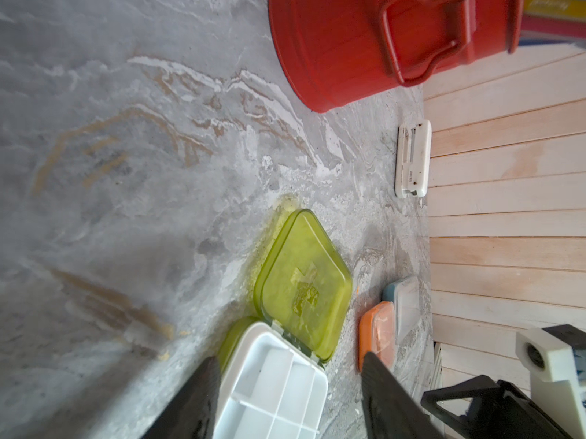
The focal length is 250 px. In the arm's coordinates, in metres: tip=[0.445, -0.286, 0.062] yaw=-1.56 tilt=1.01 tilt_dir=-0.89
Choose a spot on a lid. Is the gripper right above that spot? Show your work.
Lid: at (302, 293)
Where the gripper would land: (237, 344)
Error right in the picture: about 0.065 m
Error up in the picture: about 0.011 m
Picture right, in the arm's axes = (cos(yaw), sin(yaw)) = (cos(-1.56), sin(-1.56)) = (0.011, -1.000)
Picture up, in the arm's axes = (-sin(yaw), cos(yaw)) = (1.000, 0.011)
Move = error right * picture right + error up * picture up = 0.065 * (0.011, -1.000) + 0.011 * (1.000, 0.011) = (0.012, -0.065) m
Goal = tip + move = (0.445, -0.286) + (0.012, -0.065) = (0.457, -0.351) m
Distance to move = sqrt(0.012^2 + (-0.065)^2) = 0.066 m
Lined up (within 0.02 m)? 0.066 >= 0.02, so no
